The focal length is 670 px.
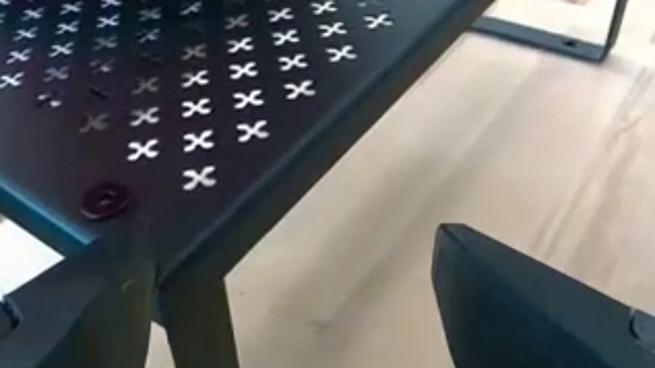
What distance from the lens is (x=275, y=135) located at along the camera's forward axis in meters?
0.139

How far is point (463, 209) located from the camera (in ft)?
1.019

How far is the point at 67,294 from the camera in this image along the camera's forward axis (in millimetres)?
75

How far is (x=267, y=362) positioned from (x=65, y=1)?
0.150 meters

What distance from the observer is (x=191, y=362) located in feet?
0.435

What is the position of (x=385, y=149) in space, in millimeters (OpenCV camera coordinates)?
(28, -17, 342)

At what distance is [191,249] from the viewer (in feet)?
0.390

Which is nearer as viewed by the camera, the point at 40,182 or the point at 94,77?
the point at 40,182

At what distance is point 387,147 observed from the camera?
34.3cm

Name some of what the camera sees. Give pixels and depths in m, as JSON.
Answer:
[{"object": "black stand", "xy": [255, 58], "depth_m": 0.161}]

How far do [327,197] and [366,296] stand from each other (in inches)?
2.31

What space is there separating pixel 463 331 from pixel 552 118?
274mm

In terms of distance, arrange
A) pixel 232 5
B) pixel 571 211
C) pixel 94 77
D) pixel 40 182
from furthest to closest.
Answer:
pixel 571 211 → pixel 232 5 → pixel 94 77 → pixel 40 182

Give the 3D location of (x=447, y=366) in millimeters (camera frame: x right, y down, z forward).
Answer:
(42, 66, 255)

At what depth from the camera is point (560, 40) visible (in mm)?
397

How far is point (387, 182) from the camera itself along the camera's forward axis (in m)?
0.325

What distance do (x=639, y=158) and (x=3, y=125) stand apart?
283mm

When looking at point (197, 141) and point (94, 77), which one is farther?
point (94, 77)
